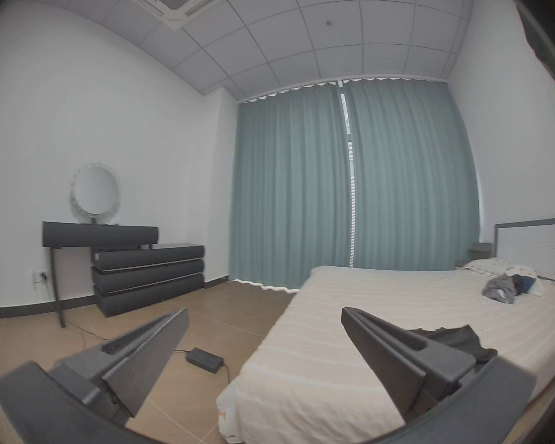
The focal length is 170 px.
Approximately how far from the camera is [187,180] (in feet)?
6.97

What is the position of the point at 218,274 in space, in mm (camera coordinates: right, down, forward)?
(-816, 739, 2198)

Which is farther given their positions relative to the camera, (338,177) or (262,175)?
(262,175)

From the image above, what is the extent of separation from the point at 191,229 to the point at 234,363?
175.4 cm

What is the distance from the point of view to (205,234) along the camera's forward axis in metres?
2.00

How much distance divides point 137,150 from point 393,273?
2.80 metres

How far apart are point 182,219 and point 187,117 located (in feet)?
4.85

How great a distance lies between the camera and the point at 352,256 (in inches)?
71.13

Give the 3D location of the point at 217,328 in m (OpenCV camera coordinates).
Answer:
(-0.440, 0.803, 1.087)

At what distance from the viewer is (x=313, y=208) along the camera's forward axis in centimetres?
201.4

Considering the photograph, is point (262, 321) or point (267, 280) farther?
point (267, 280)

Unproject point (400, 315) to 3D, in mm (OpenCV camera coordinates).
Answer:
(505, 368, 538)

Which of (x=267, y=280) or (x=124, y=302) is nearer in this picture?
(x=124, y=302)

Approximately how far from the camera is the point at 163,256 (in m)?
1.47

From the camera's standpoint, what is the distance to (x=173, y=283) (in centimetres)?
152.4

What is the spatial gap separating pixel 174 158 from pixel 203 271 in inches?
59.88

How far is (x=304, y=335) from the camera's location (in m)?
0.45

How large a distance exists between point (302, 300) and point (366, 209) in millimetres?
1448

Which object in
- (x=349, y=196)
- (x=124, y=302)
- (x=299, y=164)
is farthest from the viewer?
(x=299, y=164)

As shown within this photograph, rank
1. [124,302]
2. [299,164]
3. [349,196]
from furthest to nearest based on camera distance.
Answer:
1. [299,164]
2. [349,196]
3. [124,302]

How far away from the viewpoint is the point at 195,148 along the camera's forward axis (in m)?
2.17

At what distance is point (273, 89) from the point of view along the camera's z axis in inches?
88.95

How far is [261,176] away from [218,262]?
1.34 m
